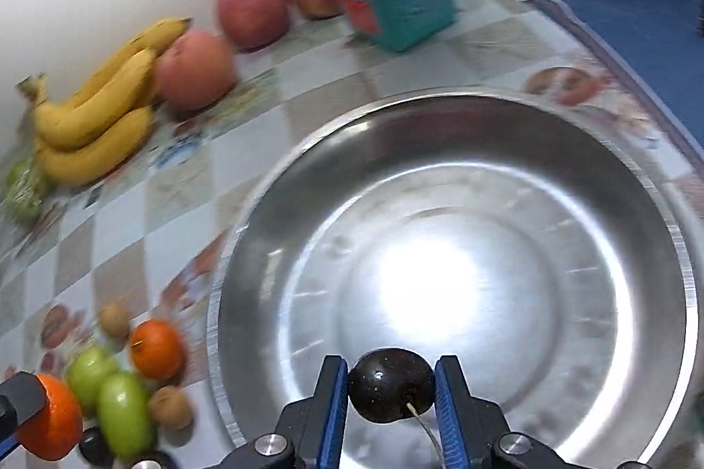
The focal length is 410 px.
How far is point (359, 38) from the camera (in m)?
0.31
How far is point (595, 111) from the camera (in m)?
0.22
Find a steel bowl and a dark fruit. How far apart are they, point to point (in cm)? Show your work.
Steel bowl: pixel (486, 227), depth ≈ 21.1 cm
Dark fruit: pixel (386, 381), depth ≈ 11.5 cm
Gap across the image ≈ 7.5 cm
Depth gap = 21.1 - 11.5 = 9.6 cm
Distance = √(gap across the image² + depth gap²) = √(7.5² + 9.6²) = 12.2 cm
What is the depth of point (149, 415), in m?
0.20
